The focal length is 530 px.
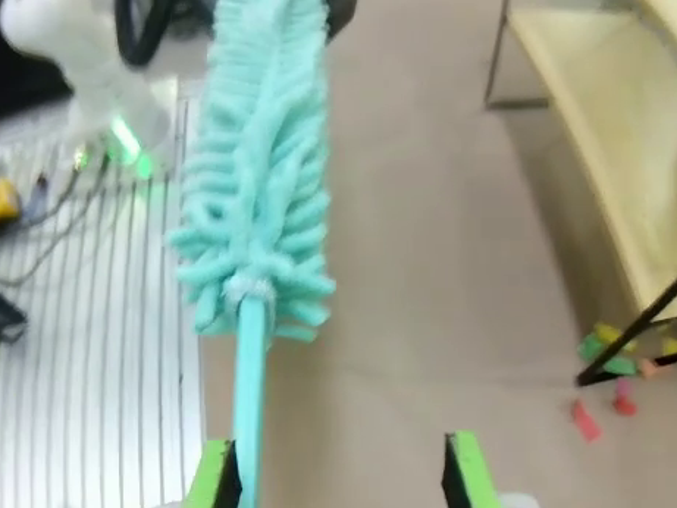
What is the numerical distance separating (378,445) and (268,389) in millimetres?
129

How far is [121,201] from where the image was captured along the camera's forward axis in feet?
2.78

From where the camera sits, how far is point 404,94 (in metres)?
0.73

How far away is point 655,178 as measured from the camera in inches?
17.65

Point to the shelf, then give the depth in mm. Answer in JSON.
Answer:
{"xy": [636, 128], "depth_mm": 479}

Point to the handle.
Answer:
(247, 422)

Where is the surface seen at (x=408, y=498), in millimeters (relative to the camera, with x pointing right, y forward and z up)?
(71, 474, -236)

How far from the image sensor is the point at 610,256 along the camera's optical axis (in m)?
0.59

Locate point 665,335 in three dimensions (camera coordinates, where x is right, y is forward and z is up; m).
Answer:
(0.386, 0.535, -0.087)

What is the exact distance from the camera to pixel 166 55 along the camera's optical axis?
84.06 inches

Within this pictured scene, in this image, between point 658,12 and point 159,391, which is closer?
point 658,12

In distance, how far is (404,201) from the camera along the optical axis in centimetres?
64.1

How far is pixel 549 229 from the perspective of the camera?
24.08 inches

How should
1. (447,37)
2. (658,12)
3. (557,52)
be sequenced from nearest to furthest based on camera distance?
(658,12)
(557,52)
(447,37)

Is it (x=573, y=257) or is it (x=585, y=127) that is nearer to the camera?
(x=585, y=127)

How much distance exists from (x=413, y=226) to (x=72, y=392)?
21.03 inches

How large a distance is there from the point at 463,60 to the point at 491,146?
0.17 m

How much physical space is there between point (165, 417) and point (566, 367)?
512 millimetres

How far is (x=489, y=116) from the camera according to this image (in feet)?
2.31
